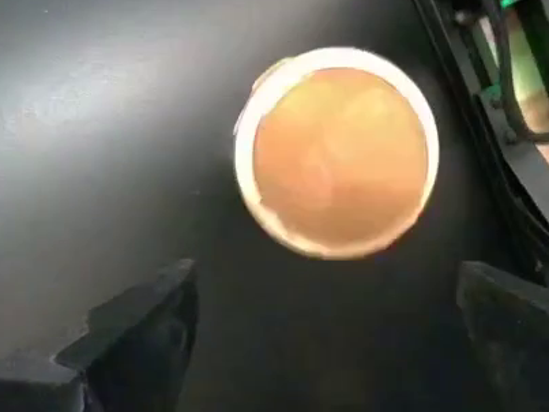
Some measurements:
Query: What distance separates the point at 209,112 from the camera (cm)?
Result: 23 centimetres
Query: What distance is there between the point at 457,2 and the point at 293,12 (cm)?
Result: 8 centimetres
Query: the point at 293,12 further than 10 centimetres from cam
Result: Yes
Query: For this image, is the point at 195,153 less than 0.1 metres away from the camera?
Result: No
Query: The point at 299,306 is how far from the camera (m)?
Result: 0.25 metres
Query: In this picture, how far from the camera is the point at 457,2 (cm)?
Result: 21 centimetres
